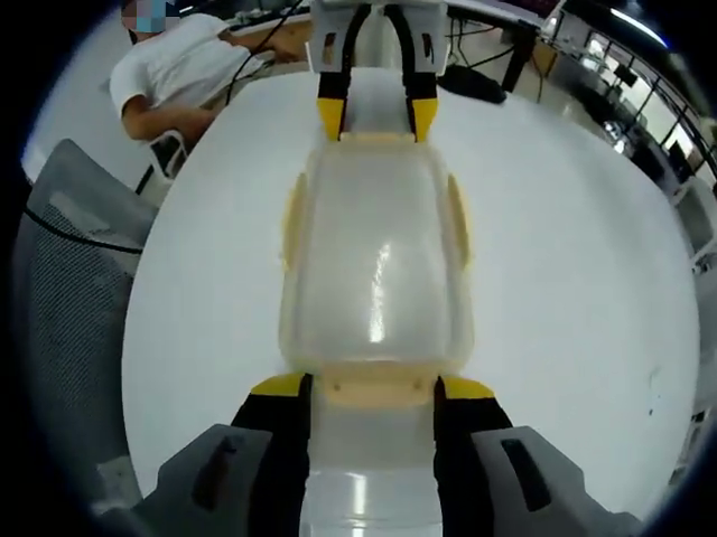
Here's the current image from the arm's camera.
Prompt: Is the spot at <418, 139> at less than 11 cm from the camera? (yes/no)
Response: No

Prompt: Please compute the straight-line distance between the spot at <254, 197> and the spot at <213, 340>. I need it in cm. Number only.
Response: 11.3

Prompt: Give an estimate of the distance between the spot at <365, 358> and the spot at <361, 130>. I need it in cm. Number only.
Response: 19.4

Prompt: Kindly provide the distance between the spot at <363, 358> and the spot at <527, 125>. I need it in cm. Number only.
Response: 33.6

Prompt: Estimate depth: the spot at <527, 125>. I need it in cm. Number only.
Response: 21.7

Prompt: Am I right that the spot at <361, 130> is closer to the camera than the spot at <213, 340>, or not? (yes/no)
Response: No

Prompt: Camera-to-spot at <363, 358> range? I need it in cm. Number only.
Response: 12.5

